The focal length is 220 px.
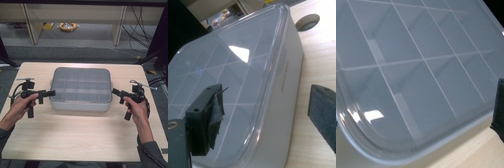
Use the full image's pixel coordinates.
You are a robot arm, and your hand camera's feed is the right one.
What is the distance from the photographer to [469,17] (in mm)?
325

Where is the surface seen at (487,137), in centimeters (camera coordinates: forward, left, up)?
(33.3, -9.9, -8.0)

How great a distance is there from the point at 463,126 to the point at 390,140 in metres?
0.073

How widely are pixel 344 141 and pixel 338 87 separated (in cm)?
3.1

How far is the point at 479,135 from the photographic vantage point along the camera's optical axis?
32.4 cm

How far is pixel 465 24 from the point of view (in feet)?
1.015

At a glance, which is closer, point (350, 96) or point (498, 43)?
point (350, 96)

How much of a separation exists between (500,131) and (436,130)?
6.7 centimetres

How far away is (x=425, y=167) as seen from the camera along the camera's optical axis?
0.236 metres

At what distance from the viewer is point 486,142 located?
325mm

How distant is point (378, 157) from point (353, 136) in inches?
0.71

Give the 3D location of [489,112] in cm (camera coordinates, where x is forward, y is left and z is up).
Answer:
(21.5, -6.6, -2.7)

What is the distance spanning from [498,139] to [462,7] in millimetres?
211

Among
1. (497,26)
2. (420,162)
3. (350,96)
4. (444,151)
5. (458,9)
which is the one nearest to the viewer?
(350,96)

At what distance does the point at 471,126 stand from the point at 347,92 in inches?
4.23

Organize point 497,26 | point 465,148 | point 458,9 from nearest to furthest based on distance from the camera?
point 465,148 < point 458,9 < point 497,26

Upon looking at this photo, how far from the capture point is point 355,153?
12.2 centimetres

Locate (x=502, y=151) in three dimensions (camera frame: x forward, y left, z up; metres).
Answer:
(0.339, -0.123, -0.101)

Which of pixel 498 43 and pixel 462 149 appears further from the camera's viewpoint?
pixel 498 43

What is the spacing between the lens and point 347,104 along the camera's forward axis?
0.393 ft

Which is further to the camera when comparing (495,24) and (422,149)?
(495,24)

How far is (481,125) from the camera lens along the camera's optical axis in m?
0.340

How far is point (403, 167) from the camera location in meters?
0.220
